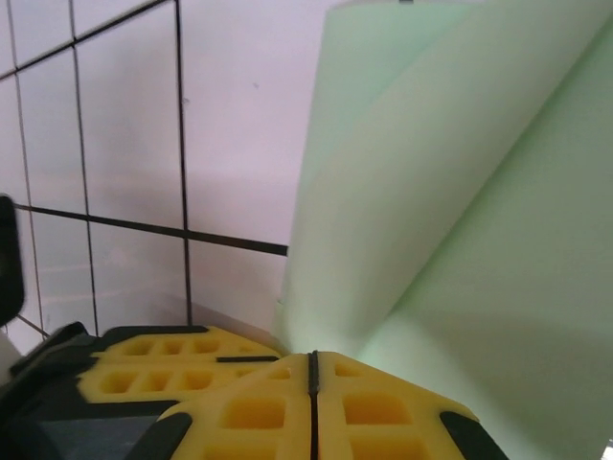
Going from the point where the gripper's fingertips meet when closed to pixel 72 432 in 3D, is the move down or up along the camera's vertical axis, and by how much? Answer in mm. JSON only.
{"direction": "down", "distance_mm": 18}

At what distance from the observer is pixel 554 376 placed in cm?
8.7

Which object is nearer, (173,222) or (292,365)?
(292,365)

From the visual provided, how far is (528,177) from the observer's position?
86 mm

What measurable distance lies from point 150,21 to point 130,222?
0.317ft

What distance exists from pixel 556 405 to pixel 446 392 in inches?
1.01

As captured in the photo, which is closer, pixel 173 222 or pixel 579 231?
pixel 579 231

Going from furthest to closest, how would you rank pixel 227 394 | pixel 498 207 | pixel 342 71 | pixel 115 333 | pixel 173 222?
pixel 173 222, pixel 115 333, pixel 342 71, pixel 498 207, pixel 227 394

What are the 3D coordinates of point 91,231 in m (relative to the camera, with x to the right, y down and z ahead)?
(-0.130, -0.002, 0.227)

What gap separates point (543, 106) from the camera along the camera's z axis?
82 millimetres

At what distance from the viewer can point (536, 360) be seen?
89 mm

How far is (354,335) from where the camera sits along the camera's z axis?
119 mm

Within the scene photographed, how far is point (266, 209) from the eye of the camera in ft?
0.45

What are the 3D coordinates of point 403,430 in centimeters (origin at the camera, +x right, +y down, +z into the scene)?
(1.5, 3.0, 5.8)

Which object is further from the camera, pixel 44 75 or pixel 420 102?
pixel 44 75

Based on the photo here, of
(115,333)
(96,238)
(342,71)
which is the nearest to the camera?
(342,71)

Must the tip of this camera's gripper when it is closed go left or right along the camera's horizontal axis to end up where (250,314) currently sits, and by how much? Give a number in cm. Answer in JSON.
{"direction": "left", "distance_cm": 2.4}

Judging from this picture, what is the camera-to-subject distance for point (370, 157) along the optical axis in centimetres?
10.9

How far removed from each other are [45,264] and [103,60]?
6.70 inches

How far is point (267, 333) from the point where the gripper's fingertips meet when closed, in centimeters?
5.4

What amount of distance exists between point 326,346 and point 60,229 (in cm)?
22.0

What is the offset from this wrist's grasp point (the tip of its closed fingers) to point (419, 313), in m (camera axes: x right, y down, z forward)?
(0.029, -0.012, 0.012)

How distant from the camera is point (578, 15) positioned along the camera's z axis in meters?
0.08

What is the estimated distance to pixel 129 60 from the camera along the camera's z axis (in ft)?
0.59

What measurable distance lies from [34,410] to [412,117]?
0.13 metres

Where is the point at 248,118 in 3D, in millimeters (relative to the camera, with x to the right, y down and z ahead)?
(-21, -42, 137)
